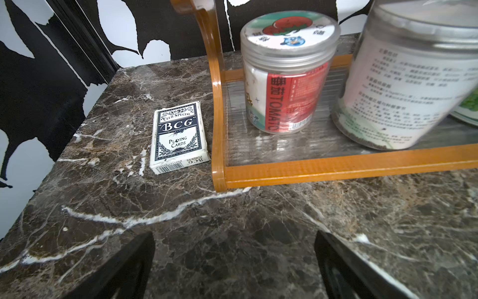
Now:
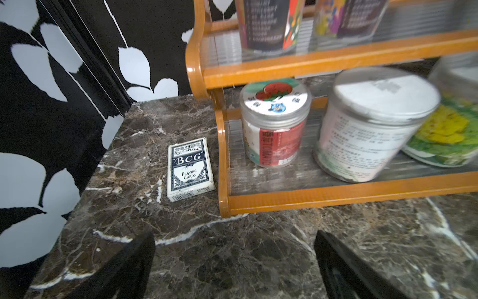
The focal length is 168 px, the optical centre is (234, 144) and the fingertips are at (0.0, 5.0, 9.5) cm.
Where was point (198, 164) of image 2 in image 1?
[189, 130]
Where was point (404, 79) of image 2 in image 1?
out of view
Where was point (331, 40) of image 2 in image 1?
out of view
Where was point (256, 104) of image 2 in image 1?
[263, 38]
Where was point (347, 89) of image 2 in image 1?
[396, 7]
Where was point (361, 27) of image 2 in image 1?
out of view
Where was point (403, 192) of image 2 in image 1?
[456, 162]
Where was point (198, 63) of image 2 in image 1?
out of view
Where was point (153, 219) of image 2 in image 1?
[134, 194]
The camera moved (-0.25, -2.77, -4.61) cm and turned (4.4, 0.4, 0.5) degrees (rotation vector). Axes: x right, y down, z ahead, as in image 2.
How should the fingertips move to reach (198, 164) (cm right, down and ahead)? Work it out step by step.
In image 1: (189, 130)
Lens distortion: small, but non-square pixels can throw off triangulation
Depth ≈ 25.5 cm
Right of the camera ≈ -5.5 cm
Down from the camera ≈ 2.7 cm
From the fingertips = (right, down, depth) - fingertips = (-5.5, 2.7, 25.5) - (0.0, 5.0, 9.5) = (-5.5, -2.3, 16.0) cm
Would the fingertips close on that exact spot? no
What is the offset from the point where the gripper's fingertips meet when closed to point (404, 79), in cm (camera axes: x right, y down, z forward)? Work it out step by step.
In image 1: out of view, so can't triangulate
Depth ≈ 16.4 cm
Right of the camera ≈ 16.6 cm
Down from the camera ≈ -6.0 cm
From the fingertips = (right, down, depth) - fingertips = (16.6, -6.0, 16.4) - (0.0, 5.0, 9.5) = (16.6, -11.0, 6.9) cm
Would the fingertips close on that exact spot? no
